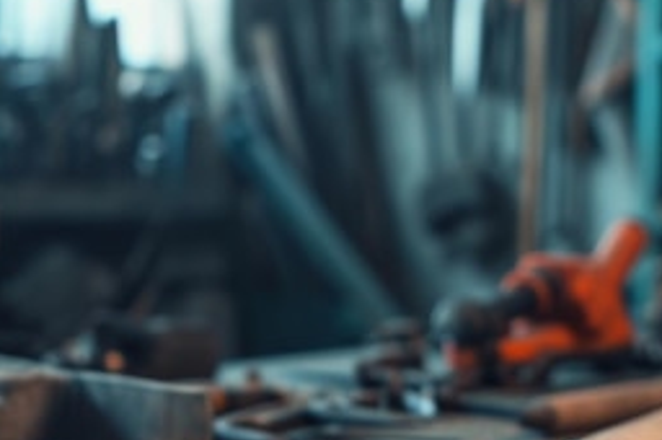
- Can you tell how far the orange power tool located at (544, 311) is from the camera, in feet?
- 6.7 ft.
